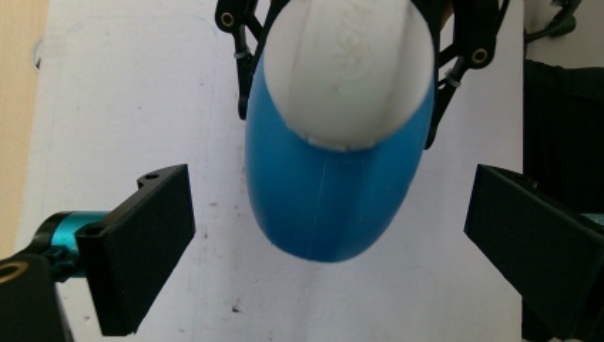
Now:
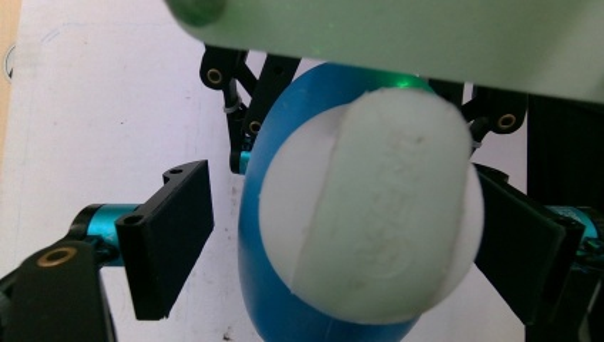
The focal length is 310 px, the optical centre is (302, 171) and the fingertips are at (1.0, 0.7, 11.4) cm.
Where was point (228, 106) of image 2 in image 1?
[238, 51]
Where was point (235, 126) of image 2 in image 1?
[244, 70]
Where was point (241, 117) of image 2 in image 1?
[248, 63]
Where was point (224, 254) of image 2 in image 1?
[234, 230]
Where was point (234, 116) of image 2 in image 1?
[243, 62]
